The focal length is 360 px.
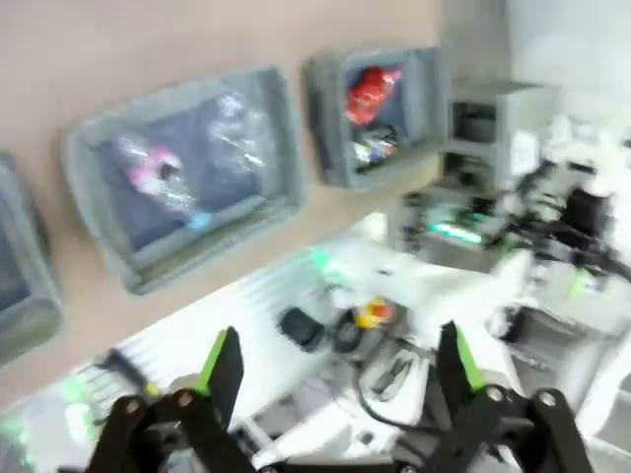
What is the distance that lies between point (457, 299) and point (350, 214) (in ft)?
0.876

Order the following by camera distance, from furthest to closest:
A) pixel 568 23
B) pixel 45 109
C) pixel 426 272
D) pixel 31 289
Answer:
pixel 568 23 → pixel 426 272 → pixel 31 289 → pixel 45 109

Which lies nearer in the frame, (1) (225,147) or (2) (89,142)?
(2) (89,142)

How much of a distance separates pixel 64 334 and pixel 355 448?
3.471 feet

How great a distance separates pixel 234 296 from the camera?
76.0cm

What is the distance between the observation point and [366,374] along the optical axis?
105.4cm

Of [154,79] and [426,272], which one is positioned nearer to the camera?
[154,79]

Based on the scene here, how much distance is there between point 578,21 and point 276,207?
316.6cm

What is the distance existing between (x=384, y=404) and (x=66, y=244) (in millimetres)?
1124

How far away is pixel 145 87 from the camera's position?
0.383 metres

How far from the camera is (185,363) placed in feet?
2.373

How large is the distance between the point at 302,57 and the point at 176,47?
0.202 m

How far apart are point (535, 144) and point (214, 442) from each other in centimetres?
183.4

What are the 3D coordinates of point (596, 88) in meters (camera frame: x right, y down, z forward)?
(2.304, -1.277, 2.119)

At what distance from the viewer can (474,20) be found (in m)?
2.155

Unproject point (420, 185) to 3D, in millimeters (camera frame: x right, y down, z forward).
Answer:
(241, -134, 826)

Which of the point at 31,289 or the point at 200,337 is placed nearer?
the point at 31,289

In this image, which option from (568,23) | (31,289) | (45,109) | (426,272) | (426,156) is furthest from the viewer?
(568,23)

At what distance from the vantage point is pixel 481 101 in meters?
1.503

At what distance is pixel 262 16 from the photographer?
0.445m

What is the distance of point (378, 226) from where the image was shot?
972 millimetres

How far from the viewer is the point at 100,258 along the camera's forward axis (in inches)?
16.23

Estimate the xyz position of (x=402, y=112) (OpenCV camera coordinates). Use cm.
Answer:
(17.1, -26.5, 69.0)
